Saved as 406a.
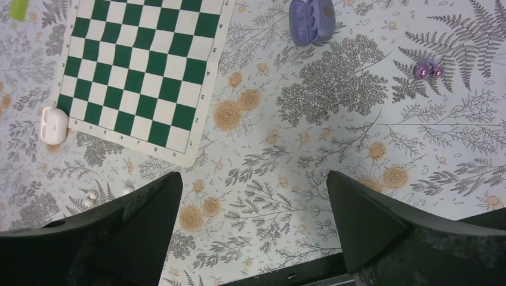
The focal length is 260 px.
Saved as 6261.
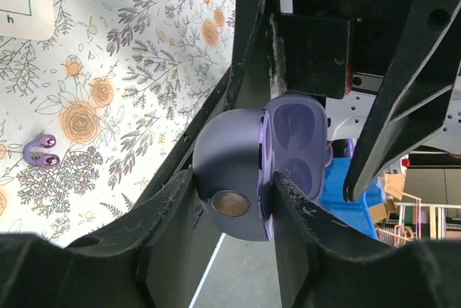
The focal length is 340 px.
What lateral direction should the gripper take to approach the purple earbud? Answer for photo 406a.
right
